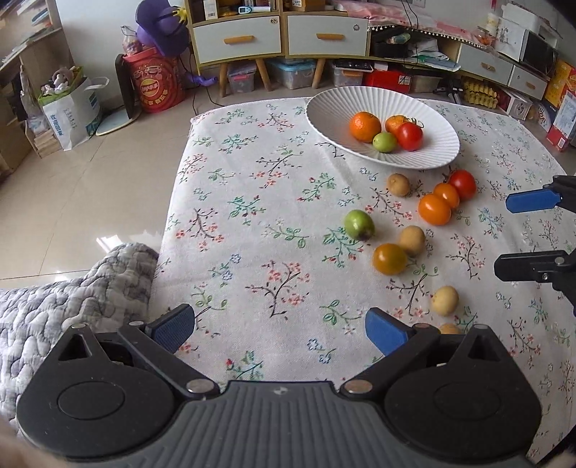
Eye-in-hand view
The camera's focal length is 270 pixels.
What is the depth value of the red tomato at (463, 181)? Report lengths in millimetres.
250 mm
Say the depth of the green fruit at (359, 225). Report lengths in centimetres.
22.9 cm
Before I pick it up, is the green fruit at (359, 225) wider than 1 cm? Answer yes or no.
Yes
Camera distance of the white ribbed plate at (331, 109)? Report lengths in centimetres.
33.6 cm
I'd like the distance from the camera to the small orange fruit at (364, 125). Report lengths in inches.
11.7 in
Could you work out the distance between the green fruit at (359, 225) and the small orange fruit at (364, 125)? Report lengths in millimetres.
153 mm
